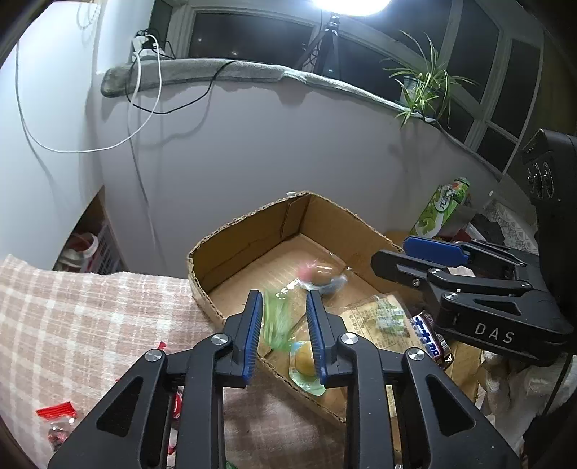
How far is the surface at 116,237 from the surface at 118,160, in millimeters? Approx. 289 mm.
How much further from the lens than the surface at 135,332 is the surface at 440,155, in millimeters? Approx. 423 mm.
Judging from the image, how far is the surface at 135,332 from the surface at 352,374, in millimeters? Approx. 175 mm.
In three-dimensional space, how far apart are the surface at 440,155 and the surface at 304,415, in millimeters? Approx. 785 mm.
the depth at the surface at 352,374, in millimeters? Approx. 61 mm.
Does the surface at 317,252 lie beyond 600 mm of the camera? No.
